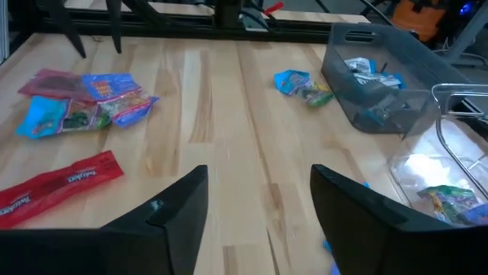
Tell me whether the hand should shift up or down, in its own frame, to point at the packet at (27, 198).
down
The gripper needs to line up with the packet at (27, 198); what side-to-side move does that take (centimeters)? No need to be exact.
21 centimeters to the left
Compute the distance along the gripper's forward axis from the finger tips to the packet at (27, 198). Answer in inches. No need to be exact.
4 inches
